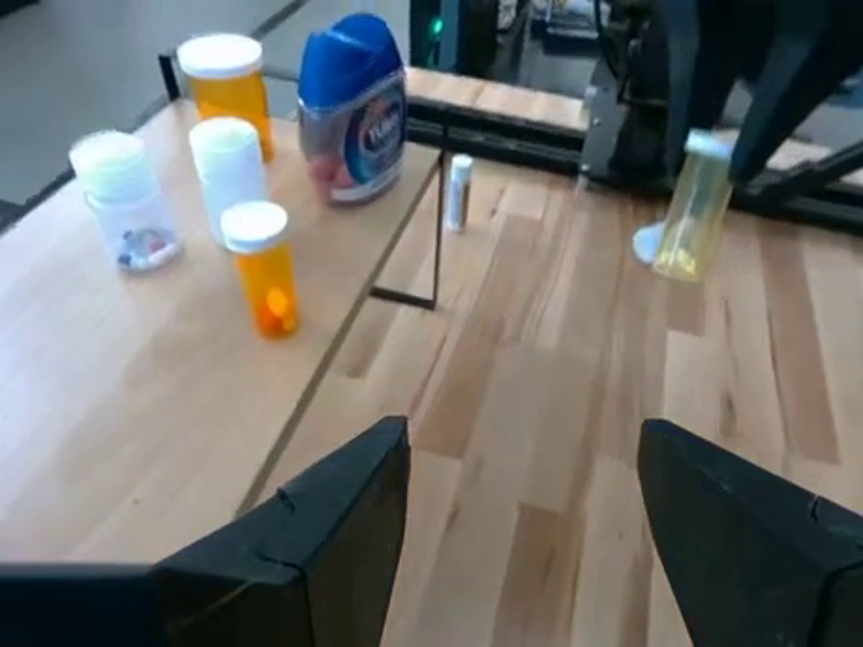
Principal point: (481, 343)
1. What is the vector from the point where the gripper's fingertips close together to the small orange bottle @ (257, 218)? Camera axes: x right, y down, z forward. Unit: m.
(-0.102, -0.070, 0.142)
